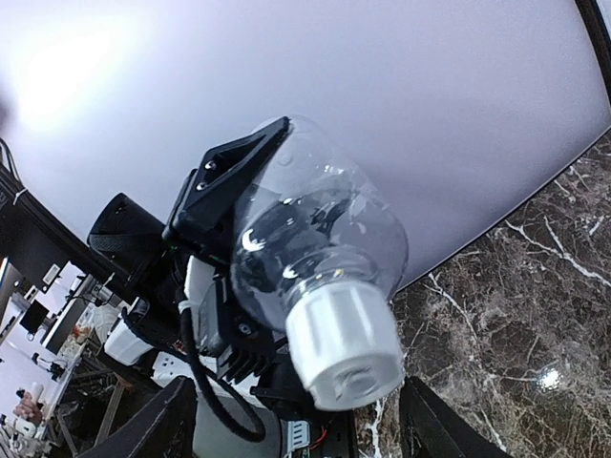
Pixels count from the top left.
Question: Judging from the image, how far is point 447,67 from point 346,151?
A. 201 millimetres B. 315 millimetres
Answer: A. 201 millimetres

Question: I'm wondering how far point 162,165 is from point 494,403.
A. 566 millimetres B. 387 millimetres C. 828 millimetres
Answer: A. 566 millimetres

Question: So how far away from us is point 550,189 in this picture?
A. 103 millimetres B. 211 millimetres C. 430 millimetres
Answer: C. 430 millimetres

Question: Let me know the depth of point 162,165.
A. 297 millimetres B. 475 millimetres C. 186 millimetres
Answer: B. 475 millimetres

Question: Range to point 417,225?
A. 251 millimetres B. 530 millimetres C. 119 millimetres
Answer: B. 530 millimetres

